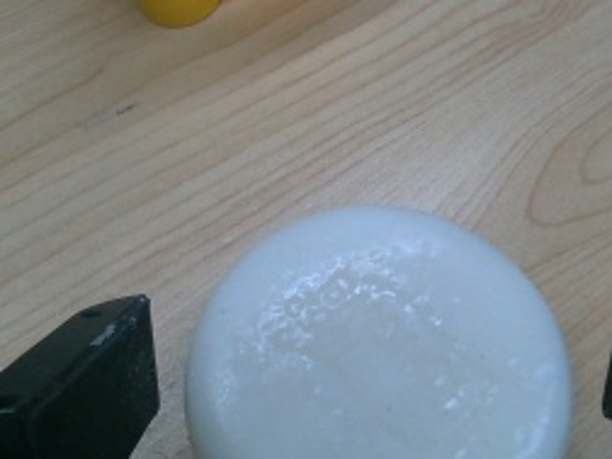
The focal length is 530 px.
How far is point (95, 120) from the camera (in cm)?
15.9
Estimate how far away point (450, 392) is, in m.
0.08
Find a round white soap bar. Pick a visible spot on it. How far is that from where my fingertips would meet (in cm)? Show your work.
Where the fingertips would meet: at (373, 326), depth ≈ 11.4 cm
Round white soap bar: at (380, 392), depth ≈ 8.4 cm
Ahead = object depth − fingertip depth = 8.4 − 11.4 = -3.0 cm
Right of the fingertips ≈ -0.1 cm
Down from the fingertips ≈ 0.8 cm
Straight-line distance = √(ahead² + right² + down²) = √((-3.0)² + (-0.1)² + 0.8²) = 3.1 cm
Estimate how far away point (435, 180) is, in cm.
14.5
